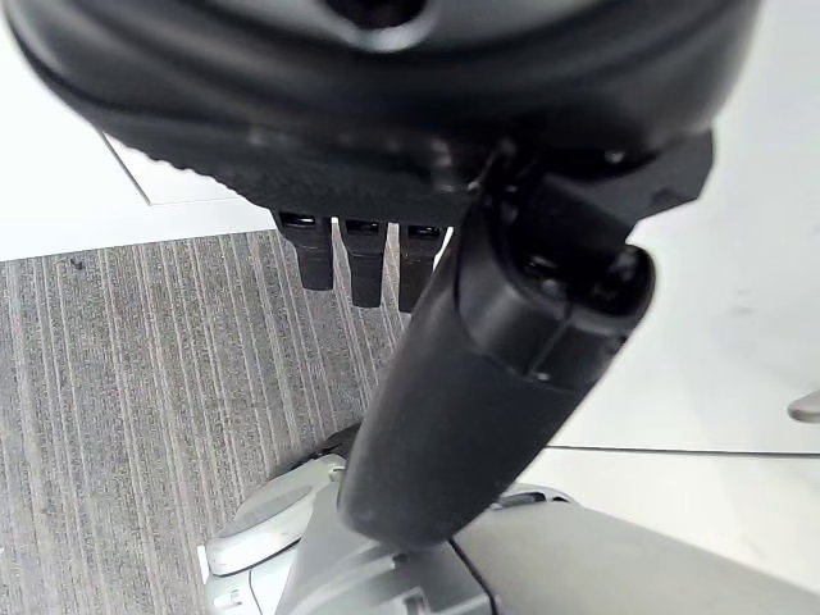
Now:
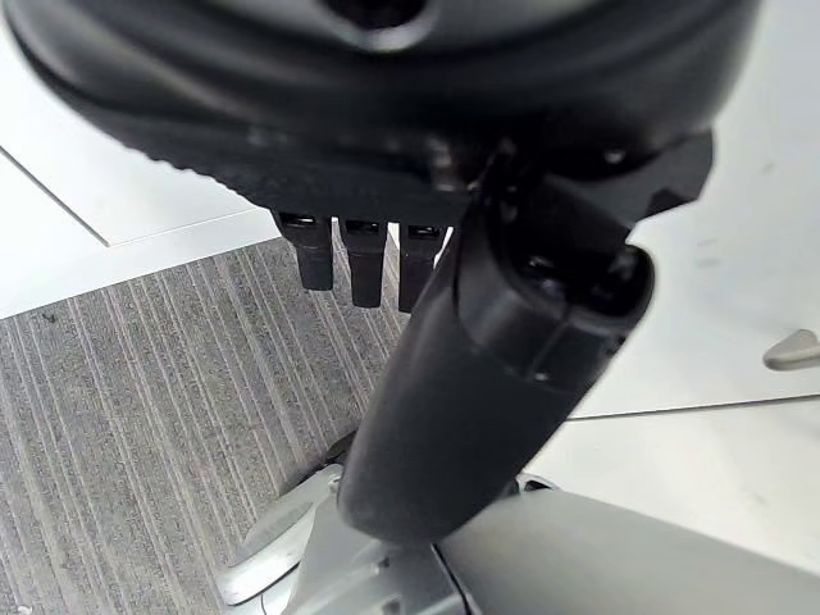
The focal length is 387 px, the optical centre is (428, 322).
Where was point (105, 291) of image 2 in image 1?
[136, 248]
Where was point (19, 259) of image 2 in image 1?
[64, 202]
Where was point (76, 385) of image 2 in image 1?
[90, 334]
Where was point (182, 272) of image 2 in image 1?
[214, 242]
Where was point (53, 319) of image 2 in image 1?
[80, 266]
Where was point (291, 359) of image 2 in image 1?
[304, 345]
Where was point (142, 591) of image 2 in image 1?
[117, 550]
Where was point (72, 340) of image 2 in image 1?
[95, 289]
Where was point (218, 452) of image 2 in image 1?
[217, 424]
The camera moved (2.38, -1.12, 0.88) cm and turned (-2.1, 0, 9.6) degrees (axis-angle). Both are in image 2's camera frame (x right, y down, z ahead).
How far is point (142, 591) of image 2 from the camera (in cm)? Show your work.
In image 1: (117, 550)
Lens distortion: small
Without the rotation = (117, 550) rotated by (2.1, 0, -9.6) degrees = (164, 578)
Parallax in x = 164 - 142 = 22 px
Pixels from centre = 164 - 428 = -264 px
Depth = (focal length * move right - pixels from centre * move ahead) / parallax = (387 * 2.38 - (-264) * 0.88) / 22 = (921.06 - (-232.32)) / 22 = 1153.38 / 22 = 52.4 cm
